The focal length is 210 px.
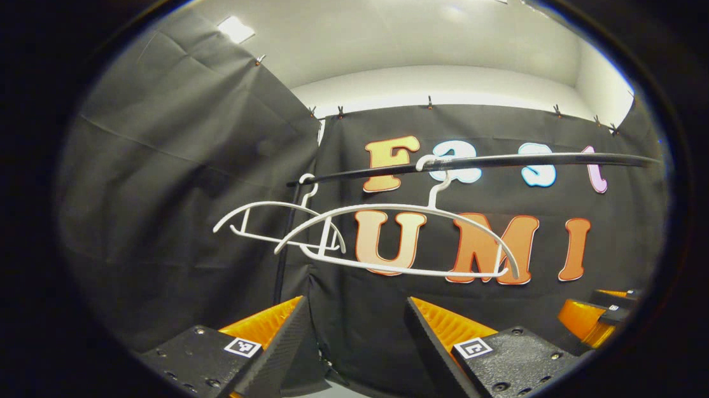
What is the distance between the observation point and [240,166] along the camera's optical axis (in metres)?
0.69

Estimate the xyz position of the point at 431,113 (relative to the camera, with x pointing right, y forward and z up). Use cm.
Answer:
(39.5, 91.6, 50.7)

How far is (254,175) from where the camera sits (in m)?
0.76

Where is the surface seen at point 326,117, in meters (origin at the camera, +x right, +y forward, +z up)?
(-0.188, 1.258, 0.623)

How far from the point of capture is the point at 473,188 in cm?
70.3

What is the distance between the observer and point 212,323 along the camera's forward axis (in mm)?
488

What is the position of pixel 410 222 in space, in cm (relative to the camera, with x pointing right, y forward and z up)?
(22.2, 77.5, -10.6)

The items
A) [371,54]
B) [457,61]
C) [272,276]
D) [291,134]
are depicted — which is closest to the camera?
[272,276]

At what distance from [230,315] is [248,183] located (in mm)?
616

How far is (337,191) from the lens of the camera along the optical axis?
0.99 m

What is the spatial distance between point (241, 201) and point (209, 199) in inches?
5.64

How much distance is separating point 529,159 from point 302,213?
0.96m

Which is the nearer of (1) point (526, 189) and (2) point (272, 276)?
(1) point (526, 189)

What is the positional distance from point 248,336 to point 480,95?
6.336ft

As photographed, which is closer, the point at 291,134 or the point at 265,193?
the point at 265,193

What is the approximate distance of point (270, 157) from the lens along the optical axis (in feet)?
2.78

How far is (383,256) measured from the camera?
0.80 m

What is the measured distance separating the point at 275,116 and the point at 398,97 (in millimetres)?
1242

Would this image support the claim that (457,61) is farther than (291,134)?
Yes

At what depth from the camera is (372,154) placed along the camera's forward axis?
971 mm

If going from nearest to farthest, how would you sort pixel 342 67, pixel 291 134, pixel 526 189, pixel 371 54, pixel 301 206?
pixel 301 206
pixel 526 189
pixel 291 134
pixel 371 54
pixel 342 67

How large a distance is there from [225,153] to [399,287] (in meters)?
0.88

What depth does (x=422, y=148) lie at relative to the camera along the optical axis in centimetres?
86.7
